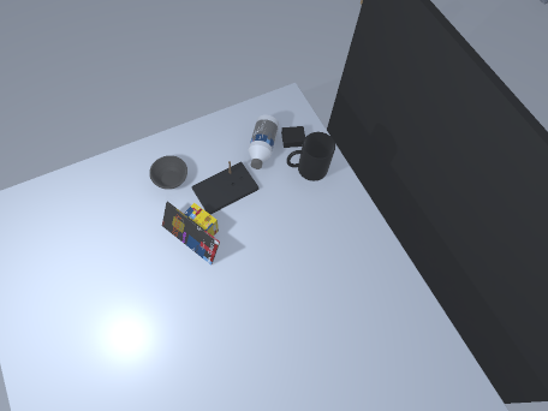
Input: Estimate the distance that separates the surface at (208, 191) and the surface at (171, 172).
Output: 12.1 cm
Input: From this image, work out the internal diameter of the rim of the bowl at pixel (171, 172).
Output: 9.0 cm
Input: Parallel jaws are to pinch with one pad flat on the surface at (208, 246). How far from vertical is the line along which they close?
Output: 65 deg
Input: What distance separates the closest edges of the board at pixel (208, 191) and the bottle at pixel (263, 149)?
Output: 1.4 cm
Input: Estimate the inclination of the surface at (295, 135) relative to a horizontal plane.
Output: 2 deg
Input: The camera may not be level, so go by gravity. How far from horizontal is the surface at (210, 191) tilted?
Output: 0 deg
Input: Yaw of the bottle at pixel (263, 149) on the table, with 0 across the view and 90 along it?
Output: 78 deg
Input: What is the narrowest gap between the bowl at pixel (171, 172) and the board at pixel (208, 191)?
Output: 2.3 cm
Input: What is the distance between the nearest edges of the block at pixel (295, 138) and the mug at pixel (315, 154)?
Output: 3.1 cm
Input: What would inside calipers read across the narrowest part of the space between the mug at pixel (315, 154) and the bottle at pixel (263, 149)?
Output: 4.9 cm
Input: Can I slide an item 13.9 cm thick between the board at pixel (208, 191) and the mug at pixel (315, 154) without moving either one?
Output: No
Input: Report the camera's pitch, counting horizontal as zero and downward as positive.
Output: 62 deg
